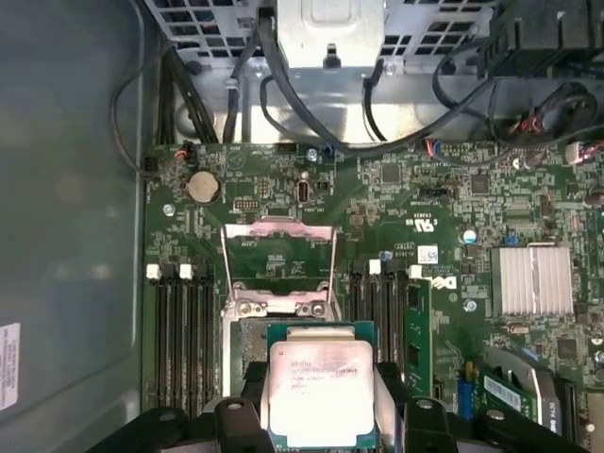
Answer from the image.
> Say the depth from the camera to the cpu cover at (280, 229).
That's 24.3 cm.
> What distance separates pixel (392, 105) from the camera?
It's 26.2 cm away.
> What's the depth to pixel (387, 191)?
Roughly 24.5 cm from the viewpoint.
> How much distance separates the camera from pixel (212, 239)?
Estimated at 24.4 cm.
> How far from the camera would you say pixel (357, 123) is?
26.1 cm.
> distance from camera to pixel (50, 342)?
Its depth is about 15.9 cm.
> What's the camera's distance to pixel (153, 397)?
Approximately 23.7 cm.
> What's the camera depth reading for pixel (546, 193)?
Looks like 24.2 cm.
